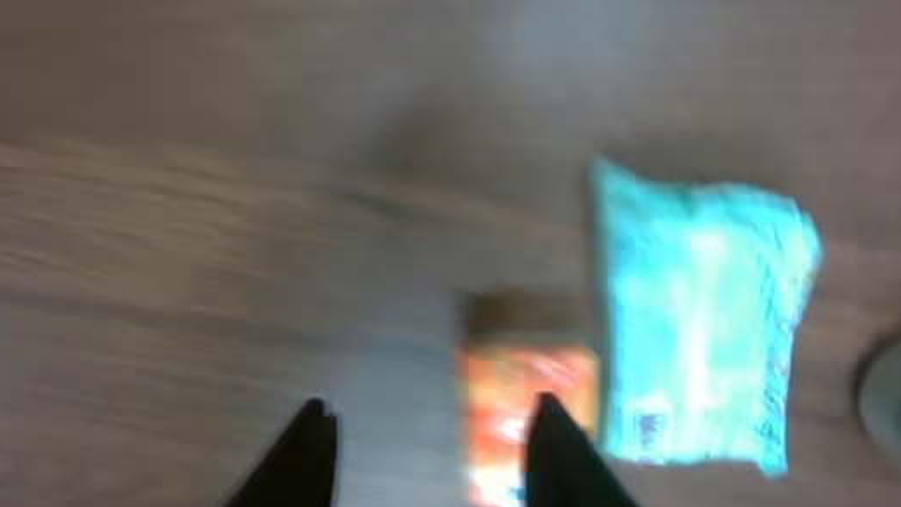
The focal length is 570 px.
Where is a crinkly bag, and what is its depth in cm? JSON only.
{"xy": [712, 254], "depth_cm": 20.2}
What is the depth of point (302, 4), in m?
0.22
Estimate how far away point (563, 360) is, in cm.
22.7
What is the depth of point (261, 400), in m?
0.27
